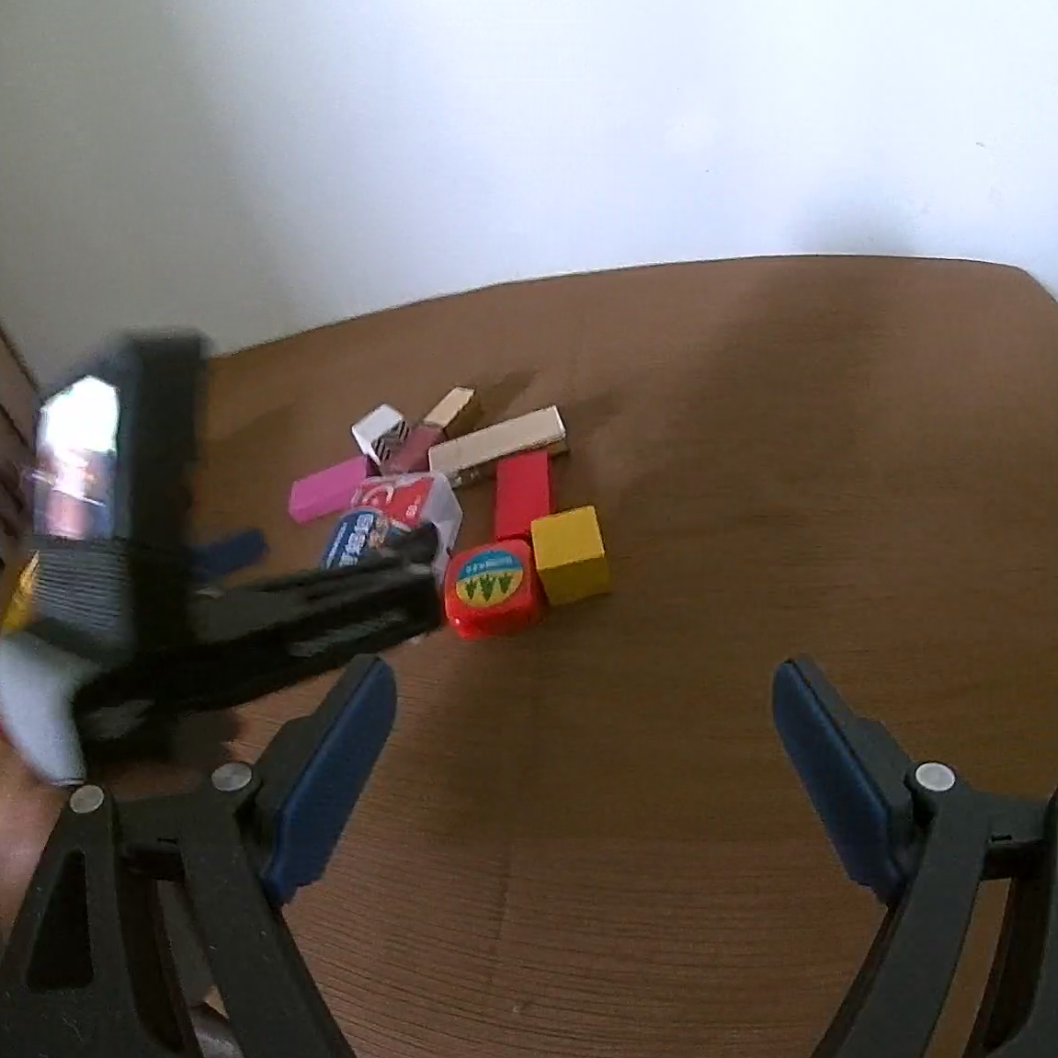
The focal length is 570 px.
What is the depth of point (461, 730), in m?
0.236
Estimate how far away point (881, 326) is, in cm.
37.1
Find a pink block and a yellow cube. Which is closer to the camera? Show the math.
Pink block: at (327, 491), depth ≈ 35.2 cm
Yellow cube: at (573, 565), depth ≈ 25.5 cm
Compare the depths: 25.5 < 35.2
Answer: yellow cube
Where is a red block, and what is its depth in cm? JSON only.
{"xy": [522, 478], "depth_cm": 32.0}
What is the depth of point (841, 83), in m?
0.348
